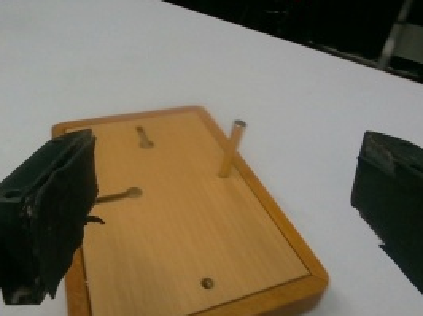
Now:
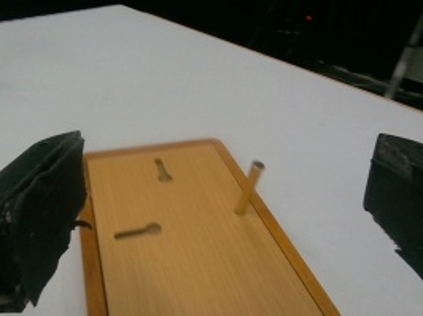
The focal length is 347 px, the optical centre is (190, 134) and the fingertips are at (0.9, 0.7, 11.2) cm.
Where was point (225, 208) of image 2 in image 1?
[207, 172]
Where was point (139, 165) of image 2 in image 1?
[119, 133]
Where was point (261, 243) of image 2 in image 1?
[244, 204]
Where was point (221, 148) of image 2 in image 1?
[205, 115]
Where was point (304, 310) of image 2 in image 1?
[288, 266]
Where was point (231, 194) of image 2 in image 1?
[214, 158]
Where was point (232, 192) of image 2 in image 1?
[216, 156]
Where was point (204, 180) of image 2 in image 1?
[186, 145]
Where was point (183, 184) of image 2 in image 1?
[165, 150]
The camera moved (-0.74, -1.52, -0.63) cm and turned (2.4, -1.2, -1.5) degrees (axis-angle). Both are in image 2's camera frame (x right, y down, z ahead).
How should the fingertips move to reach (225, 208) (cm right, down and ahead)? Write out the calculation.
Match in image 1: (207, 172)
Lens distortion: small
With the camera's turn undone = (207, 172) rotated by (-2.4, 1.2, 1.5) degrees = (213, 187)
Disparity in y = 187 - 208 = -21 px
Pixels from centre = 187 - 134 = 53 px
Depth = (focal length * move down - pixels from centre * move ahead) / disparity = (347 * (-1.52) - 53 * (-0.63)) / (-21) = (-527.44 - (-33.39)) / (-21) = -494.05 / (-21) = 23.5 cm
Right of the camera = (x - centre x) * depth / focal length = (225 - 190) * 23.5 / 347 = 2.4 cm
Down from the camera = (y - centre y) * depth / focal length = (208 - 134) * 23.5 / 347 = 5.0 cm
From the fingertips = (right, down, depth) - fingertips = (2.4, 5.0, 23.5) - (0.9, 0.7, 11.2) = (1.5, 4.3, 12.3) cm
Would the fingertips close on that exact spot? no
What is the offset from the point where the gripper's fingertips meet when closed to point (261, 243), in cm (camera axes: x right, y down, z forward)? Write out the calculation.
Match in image 1: (244, 204)
Lens distortion: small
With the camera's turn undone = (244, 204) rotated by (-2.4, 1.2, 1.5) degrees = (250, 221)
Disparity in y = 221 - 243 = -22 px
Pixels from centre = 221 - 134 = 87 px
Depth = (focal length * move down - pixels from centre * move ahead) / disparity = (347 * (-1.52) - 87 * (-0.63)) / (-22) = (-527.44 - (-54.81)) / (-22) = -472.63 / (-22) = 21.5 cm
Right of the camera = (x - centre x) * depth / focal length = (261 - 190) * 21.5 / 347 = 4.4 cm
Down from the camera = (y - centre y) * depth / focal length = (243 - 134) * 21.5 / 347 = 6.8 cm
From the fingertips = (right, down, depth) - fingertips = (4.4, 6.8, 21.5) - (0.9, 0.7, 11.2) = (3.5, 6.1, 10.3) cm
Would the fingertips close on that exact spot? no
